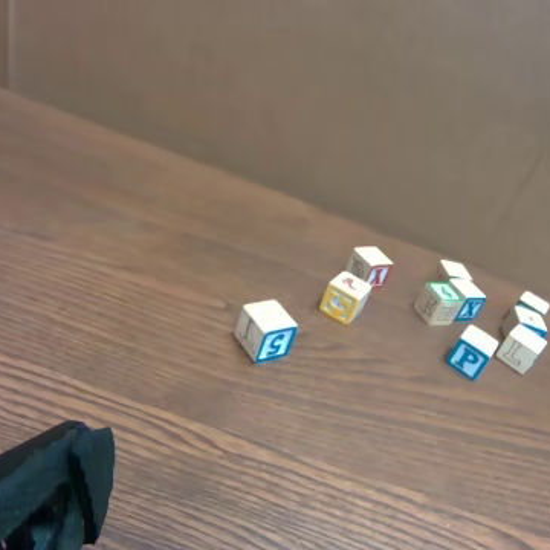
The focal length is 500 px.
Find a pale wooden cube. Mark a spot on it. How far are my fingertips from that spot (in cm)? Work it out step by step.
Where the fingertips would meet: pixel (335, 452), depth ≈ 9.5 cm
Pale wooden cube: pixel (266, 330), depth ≈ 34.0 cm
Ahead = object depth − fingertip depth = 34.0 − 9.5 = 24.5 cm
Right of the fingertips ≈ -5.0 cm
Down from the fingertips ≈ 0.3 cm
Straight-line distance = √(ahead² + right² + down²) = √(24.5² + (-5.0)² + 0.3²) = 25.0 cm
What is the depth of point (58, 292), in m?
0.341
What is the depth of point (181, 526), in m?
0.241
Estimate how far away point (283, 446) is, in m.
0.301
